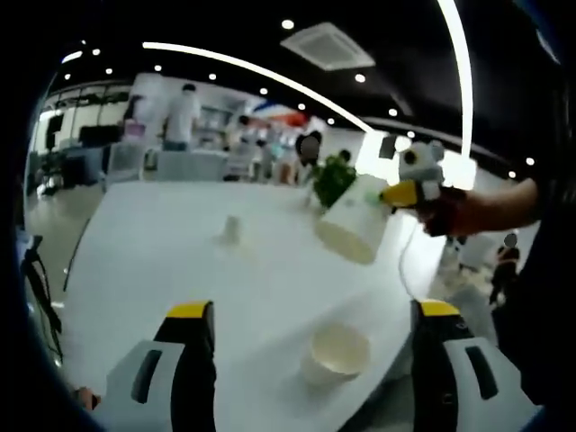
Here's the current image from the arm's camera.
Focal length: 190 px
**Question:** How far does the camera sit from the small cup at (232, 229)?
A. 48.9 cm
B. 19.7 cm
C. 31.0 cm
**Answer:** A.

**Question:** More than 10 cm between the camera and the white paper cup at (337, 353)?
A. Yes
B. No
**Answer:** A.

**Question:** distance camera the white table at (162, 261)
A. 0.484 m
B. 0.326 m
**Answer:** B.

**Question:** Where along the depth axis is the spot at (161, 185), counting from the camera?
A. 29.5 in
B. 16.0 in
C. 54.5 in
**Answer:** A.

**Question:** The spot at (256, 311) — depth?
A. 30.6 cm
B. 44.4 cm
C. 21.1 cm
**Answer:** A.

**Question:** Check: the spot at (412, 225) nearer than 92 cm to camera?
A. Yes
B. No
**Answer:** B.

